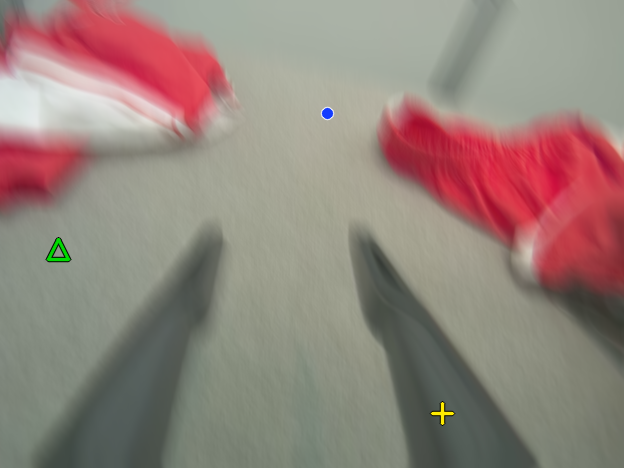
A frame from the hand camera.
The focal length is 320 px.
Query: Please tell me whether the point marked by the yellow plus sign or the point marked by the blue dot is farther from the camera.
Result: The point marked by the blue dot.
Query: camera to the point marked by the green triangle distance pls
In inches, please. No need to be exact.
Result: 6in.
